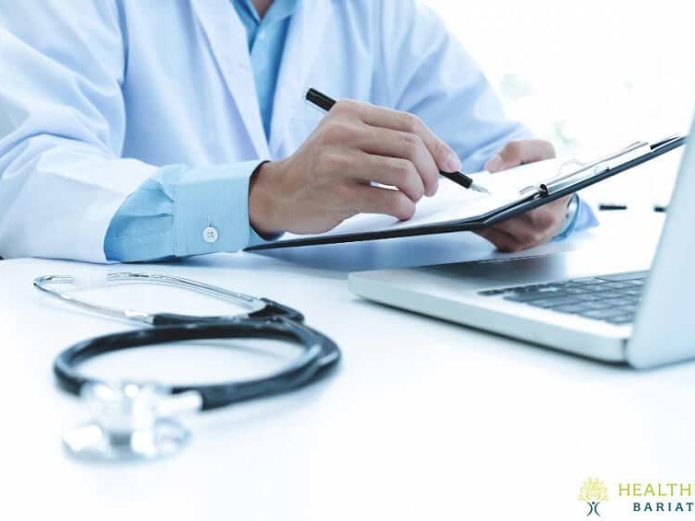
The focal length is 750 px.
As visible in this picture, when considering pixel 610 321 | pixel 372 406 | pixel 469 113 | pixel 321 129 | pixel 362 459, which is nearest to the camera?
pixel 362 459

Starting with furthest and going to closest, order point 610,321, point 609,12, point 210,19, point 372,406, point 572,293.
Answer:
point 609,12 → point 210,19 → point 572,293 → point 610,321 → point 372,406

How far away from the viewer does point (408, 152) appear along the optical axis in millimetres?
637

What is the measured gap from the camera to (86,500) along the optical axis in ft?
0.81

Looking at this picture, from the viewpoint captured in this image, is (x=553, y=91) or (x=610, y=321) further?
(x=553, y=91)

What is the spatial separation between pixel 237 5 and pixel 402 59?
0.32m

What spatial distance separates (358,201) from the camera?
0.66m

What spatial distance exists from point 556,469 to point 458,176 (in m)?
0.43

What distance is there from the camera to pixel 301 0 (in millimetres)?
1208

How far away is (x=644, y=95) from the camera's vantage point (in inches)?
104

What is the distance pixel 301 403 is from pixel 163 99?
0.84 m

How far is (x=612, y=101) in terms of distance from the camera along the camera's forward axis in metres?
2.73

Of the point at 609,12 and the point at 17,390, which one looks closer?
the point at 17,390

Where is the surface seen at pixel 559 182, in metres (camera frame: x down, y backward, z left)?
(-0.06, -0.56, -0.16)

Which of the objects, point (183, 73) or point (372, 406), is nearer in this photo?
point (372, 406)

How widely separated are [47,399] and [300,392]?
112mm

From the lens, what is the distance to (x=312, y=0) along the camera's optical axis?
1.23 meters

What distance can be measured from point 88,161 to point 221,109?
351 millimetres

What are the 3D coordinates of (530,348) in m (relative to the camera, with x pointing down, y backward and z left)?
(0.05, -0.42, -0.10)

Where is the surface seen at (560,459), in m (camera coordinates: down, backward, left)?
(0.08, -0.29, -0.08)

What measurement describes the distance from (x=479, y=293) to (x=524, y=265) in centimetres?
15

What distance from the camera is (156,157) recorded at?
3.69ft

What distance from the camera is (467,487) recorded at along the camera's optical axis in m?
0.26
